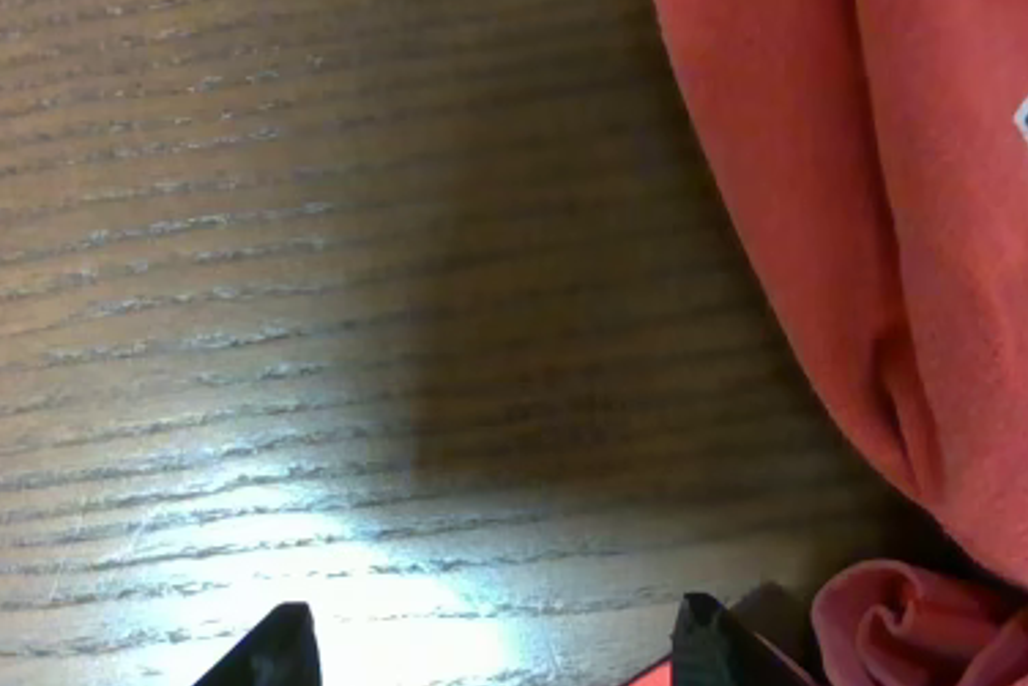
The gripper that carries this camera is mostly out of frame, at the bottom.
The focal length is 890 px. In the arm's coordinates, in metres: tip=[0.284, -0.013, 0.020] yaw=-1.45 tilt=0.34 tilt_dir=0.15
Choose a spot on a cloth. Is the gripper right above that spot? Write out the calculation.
Cloth: pixel (1023, 58)
Where the gripper would land: (492, 565)
Error right in the picture ≈ 0.063 m
Error up in the picture ≈ 0.068 m
Picture right, in the arm's axes = (cos(yaw), sin(yaw)) = (cos(-1.45), sin(-1.45)) = (0.121, -0.993)
Picture up, in the arm's axes = (-sin(yaw), cos(yaw)) = (0.993, 0.121)
Move = error right * picture right + error up * picture up = 0.063 * (0.121, -0.993) + 0.068 * (0.993, 0.121) = (0.075, -0.054) m
New position = tip + move = (0.284, -0.013) + (0.075, -0.054) = (0.359, -0.067) m
Length of the move = sqrt(0.075^2 + (-0.054)^2) = 0.092 m
Lined up (within 0.02 m)? 0.092 >= 0.02, so no
